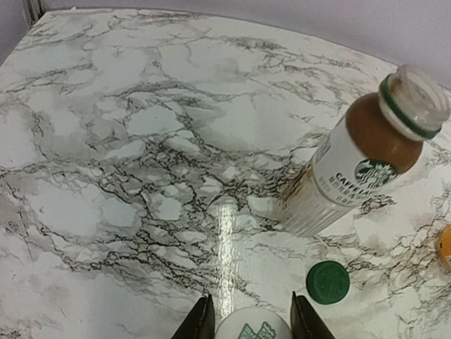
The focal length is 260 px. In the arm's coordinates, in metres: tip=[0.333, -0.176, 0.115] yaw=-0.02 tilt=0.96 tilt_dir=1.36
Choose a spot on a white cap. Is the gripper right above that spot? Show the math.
White cap: at (253, 337)
Going straight down, the gripper lands at: (253, 308)
Error right in the image ≈ -0.003 m
Error up in the image ≈ -0.010 m
Image right, in the arm's axes = (cos(yaw), sin(yaw)) = (cos(-0.02), sin(-0.02)) = (1.000, -0.020)
Image up, in the arm's axes = (-sin(yaw), cos(yaw)) = (0.020, 1.000)
Move = error right · image right + error up · image up = -0.003 · (1.000, -0.020) + (-0.010) · (0.020, 1.000) = (-0.003, -0.010) m
Goal = tip + move = (0.333, -0.176) + (-0.003, -0.010) = (0.330, -0.186) m
Length of the move = √((-0.003)² + (-0.010)²) = 0.010 m
Lined up (within 0.02 m)? 0.010 < 0.02, so yes
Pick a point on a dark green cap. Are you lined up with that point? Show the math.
Dark green cap: at (327, 281)
Going straight down, the gripper lands at: (253, 308)
Error right in the image ≈ 0.094 m
Error up in the image ≈ 0.019 m
Image right, in the arm's axes = (cos(yaw), sin(yaw)) = (cos(-0.02), sin(-0.02)) = (1.000, -0.020)
Image up, in the arm's axes = (-sin(yaw), cos(yaw)) = (0.020, 1.000)
Move = error right · image right + error up · image up = 0.094 · (1.000, -0.020) + 0.019 · (0.020, 1.000) = (0.094, 0.017) m
Goal = tip + move = (0.333, -0.176) + (0.094, 0.017) = (0.427, -0.159) m
Length of the move = √(0.094² + 0.017²) = 0.096 m
Lined up (within 0.02 m)? 0.096 ≥ 0.02, so no
